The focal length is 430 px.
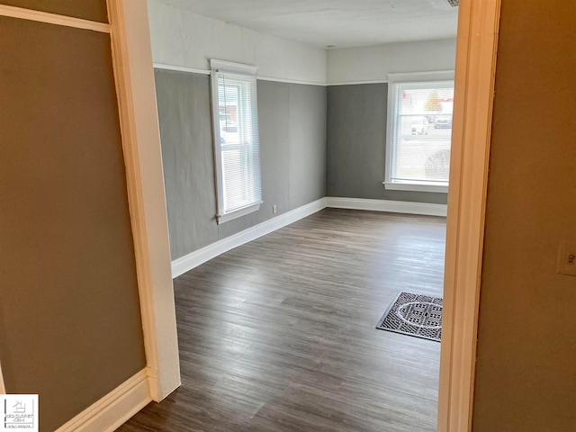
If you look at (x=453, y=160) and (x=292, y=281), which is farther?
(x=292, y=281)

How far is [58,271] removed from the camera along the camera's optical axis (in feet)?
6.17

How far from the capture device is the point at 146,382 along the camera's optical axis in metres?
2.37

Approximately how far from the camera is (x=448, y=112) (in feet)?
21.4

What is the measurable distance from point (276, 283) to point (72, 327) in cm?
234

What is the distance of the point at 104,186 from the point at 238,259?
115 inches

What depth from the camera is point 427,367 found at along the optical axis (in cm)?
269

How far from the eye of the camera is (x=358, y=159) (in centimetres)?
728

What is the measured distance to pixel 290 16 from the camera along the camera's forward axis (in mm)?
4559

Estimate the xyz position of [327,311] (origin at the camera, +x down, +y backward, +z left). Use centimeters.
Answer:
(78, -349, -32)

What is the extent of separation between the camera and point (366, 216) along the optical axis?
22.6 ft

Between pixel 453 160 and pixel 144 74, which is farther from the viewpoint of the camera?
pixel 144 74

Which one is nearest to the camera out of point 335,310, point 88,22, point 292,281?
point 88,22

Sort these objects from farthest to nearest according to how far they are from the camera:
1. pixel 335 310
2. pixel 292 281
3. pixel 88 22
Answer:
pixel 292 281 > pixel 335 310 > pixel 88 22

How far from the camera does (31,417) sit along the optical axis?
181 centimetres

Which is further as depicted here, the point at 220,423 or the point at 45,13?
the point at 220,423

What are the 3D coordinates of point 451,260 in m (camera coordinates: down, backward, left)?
(0.16, -1.57, -0.60)

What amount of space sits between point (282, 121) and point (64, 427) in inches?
190

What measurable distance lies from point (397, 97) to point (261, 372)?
211 inches

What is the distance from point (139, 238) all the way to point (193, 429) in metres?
1.01

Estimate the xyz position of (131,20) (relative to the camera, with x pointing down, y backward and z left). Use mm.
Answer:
(-915, -2002, 730)

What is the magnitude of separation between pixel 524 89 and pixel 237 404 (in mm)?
2044

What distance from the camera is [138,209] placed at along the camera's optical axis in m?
2.16
